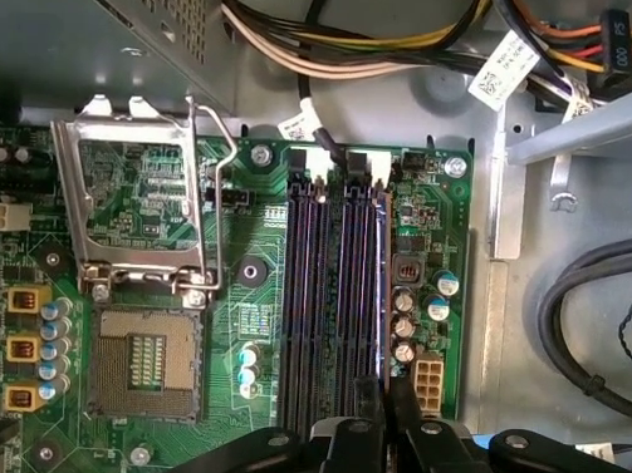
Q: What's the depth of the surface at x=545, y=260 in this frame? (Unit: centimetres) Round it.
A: 20
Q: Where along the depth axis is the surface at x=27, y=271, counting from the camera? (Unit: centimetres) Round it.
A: 19
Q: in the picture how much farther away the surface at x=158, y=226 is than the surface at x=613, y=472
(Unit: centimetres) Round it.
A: 10
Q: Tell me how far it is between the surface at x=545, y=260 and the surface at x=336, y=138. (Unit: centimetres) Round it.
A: 10
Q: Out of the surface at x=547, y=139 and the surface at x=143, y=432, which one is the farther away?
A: surface at x=143, y=432
